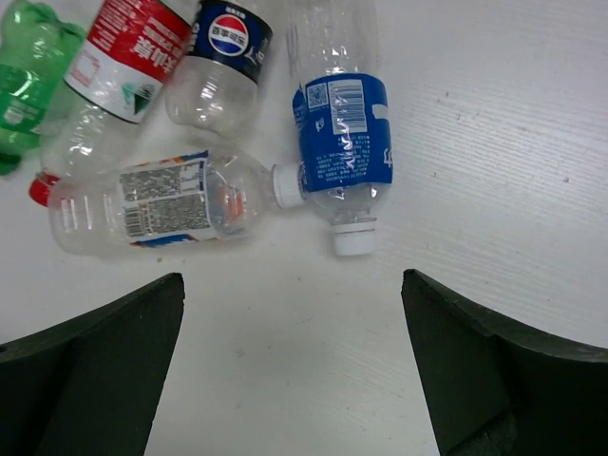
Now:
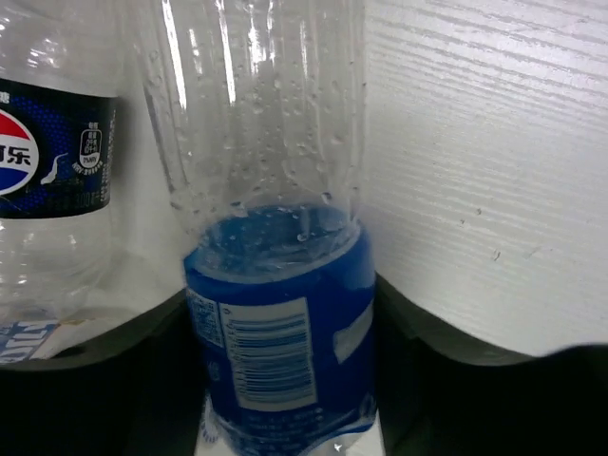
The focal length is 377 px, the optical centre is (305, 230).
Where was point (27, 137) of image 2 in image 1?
[245, 34]
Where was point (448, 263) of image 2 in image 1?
[432, 122]
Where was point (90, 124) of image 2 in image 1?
[265, 39]
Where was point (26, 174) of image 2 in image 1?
[240, 49]
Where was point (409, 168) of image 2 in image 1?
[410, 73]
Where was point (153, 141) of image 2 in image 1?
[281, 65]
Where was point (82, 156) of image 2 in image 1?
[259, 52]
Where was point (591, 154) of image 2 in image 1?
[497, 63]
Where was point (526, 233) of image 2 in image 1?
[471, 104]
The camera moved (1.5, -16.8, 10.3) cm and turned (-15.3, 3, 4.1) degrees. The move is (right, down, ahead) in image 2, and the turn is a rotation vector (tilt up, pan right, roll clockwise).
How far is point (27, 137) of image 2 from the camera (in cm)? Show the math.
In image 1: (245, 34)
Lens distortion: small
With the camera's turn undone = (245, 34) rotated by (15.3, -3, -4.1) degrees = (189, -115)
Disparity in y = -115 − 137 = -252 px
Pixels from centre = -115 − 230 = -345 px
Depth = (focal length × move down − pixels from centre × move ahead) ÷ disparity = (377 × (-16.8) − (-345) × 10.3) ÷ (-252) = (-6333.6 − (-3553.5)) ÷ (-252) = -2780.1 ÷ (-252) = 11.0 cm
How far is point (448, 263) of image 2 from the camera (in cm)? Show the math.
In image 1: (432, 122)
Lens distortion: small
With the camera's turn undone = (432, 122) rotated by (15.3, -3, -4.1) degrees = (412, -6)
Disparity in y = -6 − 263 = -269 px
Pixels from centre = -6 − 230 = -236 px
Depth = (focal length × move down − pixels from centre × move ahead) ÷ disparity = (377 × (-16.8) − (-236) × 10.3) ÷ (-269) = (-6333.6 − (-2430.8)) ÷ (-269) = -3902.8 ÷ (-269) = 14.5 cm
